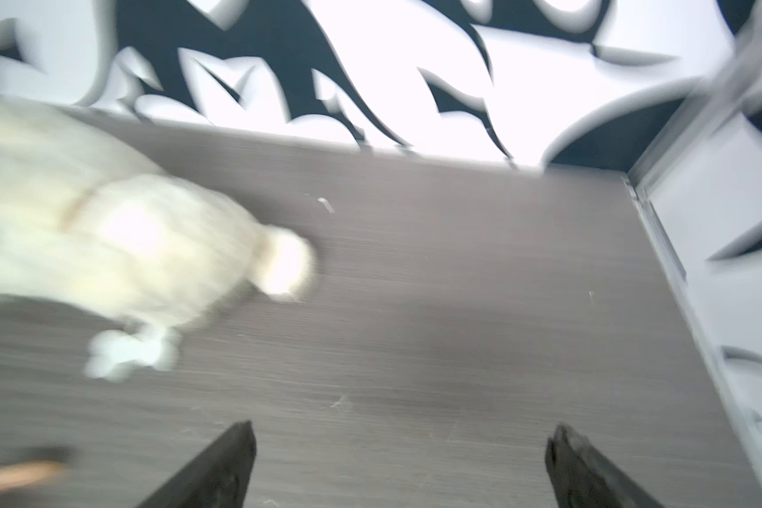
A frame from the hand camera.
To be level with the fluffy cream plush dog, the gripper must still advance eleven centimetres.
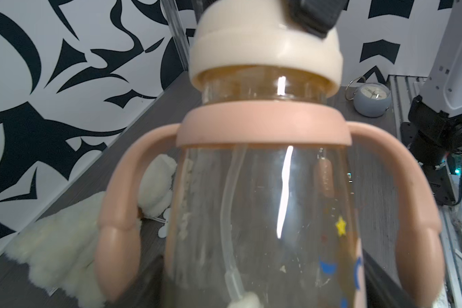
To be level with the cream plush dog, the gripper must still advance fifteen centimetres.
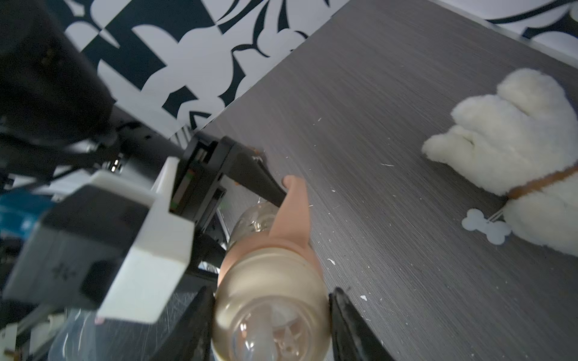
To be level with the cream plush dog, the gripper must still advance twenty centimetres.
